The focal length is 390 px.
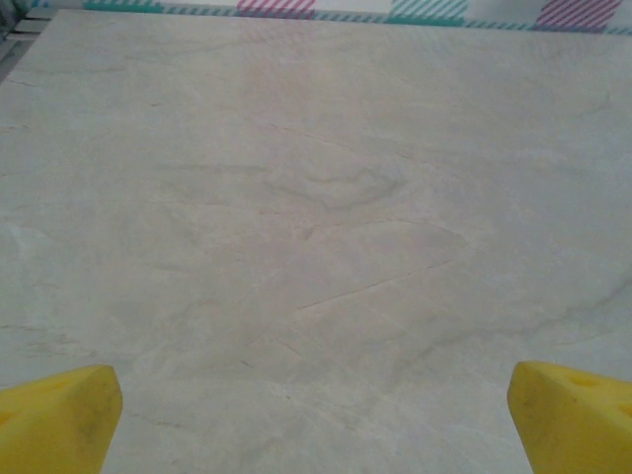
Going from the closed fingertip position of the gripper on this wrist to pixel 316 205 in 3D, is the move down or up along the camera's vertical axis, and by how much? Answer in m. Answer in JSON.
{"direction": "up", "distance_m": 0.057}

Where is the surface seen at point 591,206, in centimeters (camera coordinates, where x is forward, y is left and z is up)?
(27.2, -19.9, 2.2)

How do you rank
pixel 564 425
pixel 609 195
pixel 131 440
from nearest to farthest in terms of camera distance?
pixel 564 425 → pixel 131 440 → pixel 609 195

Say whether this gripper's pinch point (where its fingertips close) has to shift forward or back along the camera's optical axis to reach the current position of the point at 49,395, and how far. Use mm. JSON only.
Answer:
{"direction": "back", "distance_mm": 19}

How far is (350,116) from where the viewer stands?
318 millimetres

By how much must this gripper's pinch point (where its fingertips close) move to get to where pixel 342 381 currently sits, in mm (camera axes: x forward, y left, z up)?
(100, -15, -36)

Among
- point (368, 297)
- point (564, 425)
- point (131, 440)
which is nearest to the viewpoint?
point (564, 425)

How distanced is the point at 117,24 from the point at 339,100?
0.813 feet

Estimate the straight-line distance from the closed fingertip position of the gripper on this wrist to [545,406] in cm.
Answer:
5.0

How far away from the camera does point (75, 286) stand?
0.707 ft

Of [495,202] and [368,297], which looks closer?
[368,297]

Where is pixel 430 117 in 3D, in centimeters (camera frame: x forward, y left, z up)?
(32.3, -10.0, 10.1)

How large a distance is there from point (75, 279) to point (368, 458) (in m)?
0.182

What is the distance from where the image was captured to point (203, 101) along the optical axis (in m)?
0.320

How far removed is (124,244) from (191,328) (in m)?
0.072

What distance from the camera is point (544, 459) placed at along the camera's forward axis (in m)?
0.082

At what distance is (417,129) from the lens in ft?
1.024

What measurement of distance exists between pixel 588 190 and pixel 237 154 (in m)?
0.259

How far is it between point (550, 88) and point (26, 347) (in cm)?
44.8

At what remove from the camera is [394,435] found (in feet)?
0.589

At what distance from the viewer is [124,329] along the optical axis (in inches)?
8.00

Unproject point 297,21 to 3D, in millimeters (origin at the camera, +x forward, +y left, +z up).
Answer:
(410, 14, 231)

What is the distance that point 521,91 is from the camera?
0.353 m

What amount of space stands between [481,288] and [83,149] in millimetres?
288

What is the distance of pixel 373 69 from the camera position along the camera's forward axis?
36.1 centimetres

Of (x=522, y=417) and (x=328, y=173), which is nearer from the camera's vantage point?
(x=522, y=417)

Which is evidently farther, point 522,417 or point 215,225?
point 215,225
